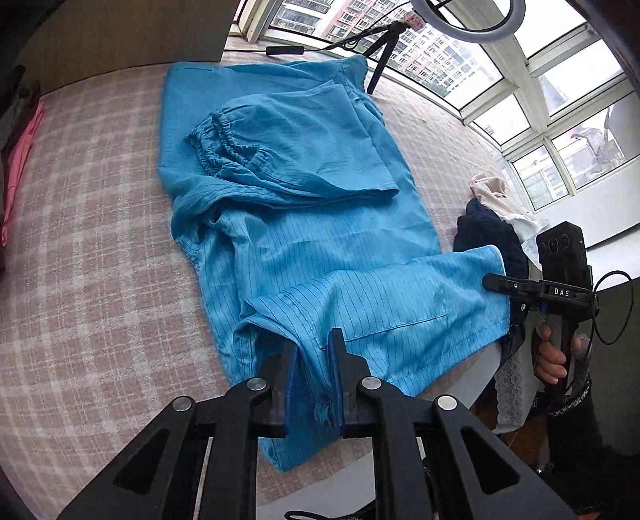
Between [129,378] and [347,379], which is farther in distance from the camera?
[129,378]

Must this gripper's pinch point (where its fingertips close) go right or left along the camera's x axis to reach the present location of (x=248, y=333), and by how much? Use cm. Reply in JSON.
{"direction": "left", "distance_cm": 3.8}

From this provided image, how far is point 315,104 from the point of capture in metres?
0.27

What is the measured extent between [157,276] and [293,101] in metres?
0.25

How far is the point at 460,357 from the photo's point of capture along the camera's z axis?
17.2 centimetres

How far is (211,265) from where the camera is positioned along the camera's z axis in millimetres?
171

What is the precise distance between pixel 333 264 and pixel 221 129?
0.562 feet

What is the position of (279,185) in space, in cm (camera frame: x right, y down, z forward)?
(-3.3, -7.4, 20.7)

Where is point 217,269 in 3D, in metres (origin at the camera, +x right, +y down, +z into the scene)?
(-0.074, -0.001, 0.172)

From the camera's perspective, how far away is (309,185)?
218 mm

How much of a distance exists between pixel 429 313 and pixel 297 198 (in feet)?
0.49

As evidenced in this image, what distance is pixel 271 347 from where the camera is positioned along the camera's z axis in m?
0.14

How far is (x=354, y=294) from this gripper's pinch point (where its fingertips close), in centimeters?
3.2

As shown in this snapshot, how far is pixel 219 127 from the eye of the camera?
0.654 ft

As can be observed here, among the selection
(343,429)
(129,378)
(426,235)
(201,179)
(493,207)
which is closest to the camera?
(343,429)

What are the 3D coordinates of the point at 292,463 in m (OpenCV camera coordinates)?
(-0.019, 0.150, 0.145)

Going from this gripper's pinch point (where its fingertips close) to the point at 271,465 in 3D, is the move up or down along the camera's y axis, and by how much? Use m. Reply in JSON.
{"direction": "down", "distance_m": 0.121}

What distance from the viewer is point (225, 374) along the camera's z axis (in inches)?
6.24

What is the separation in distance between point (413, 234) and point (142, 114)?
0.34 metres

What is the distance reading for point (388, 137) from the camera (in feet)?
1.00

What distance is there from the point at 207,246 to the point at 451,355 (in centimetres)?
21.2

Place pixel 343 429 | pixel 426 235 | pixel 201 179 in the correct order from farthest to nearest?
pixel 426 235
pixel 201 179
pixel 343 429

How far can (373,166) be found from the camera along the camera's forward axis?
0.883 feet

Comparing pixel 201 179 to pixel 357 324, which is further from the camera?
pixel 201 179

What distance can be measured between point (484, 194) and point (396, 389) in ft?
1.93

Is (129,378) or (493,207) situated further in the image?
(493,207)

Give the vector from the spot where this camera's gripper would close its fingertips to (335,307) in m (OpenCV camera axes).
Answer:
(0.010, -0.014, 0.003)
